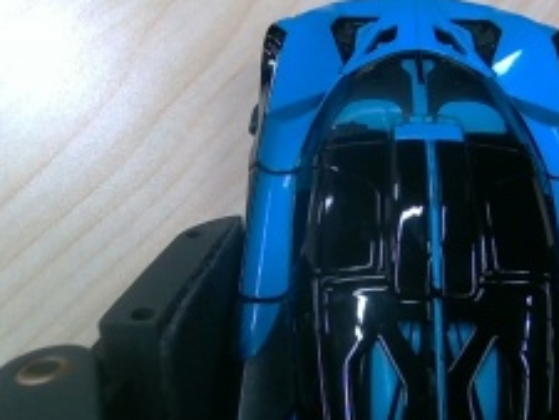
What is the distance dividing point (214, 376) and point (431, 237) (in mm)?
37

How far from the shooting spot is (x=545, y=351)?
0.228 ft

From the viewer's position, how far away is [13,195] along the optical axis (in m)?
0.134

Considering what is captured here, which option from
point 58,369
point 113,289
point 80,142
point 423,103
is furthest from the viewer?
point 80,142

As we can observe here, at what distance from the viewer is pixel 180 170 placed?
0.133m

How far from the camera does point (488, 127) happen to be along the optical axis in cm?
8.4

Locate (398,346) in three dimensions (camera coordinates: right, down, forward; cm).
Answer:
(1.6, 1.9, 7.2)

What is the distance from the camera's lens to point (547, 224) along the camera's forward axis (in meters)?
0.077

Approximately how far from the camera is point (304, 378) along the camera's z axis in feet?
0.242

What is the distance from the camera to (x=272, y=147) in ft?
0.300

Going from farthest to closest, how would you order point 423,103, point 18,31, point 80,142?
point 18,31, point 80,142, point 423,103

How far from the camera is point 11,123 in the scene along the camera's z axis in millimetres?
145

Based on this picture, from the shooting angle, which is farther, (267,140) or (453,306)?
(267,140)

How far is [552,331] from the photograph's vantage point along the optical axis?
7.0 cm

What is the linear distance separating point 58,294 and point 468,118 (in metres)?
0.089

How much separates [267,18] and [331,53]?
67 millimetres

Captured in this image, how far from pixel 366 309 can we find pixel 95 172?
0.084 meters

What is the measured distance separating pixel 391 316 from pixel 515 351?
0.018 m

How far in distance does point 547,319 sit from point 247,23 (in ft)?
0.391

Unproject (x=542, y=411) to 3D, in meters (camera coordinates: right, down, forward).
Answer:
(0.035, 0.027, 0.067)

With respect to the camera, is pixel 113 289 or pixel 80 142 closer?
pixel 113 289

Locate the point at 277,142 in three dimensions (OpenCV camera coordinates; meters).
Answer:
(0.000, -0.011, 0.092)

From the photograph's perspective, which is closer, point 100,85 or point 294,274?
point 294,274
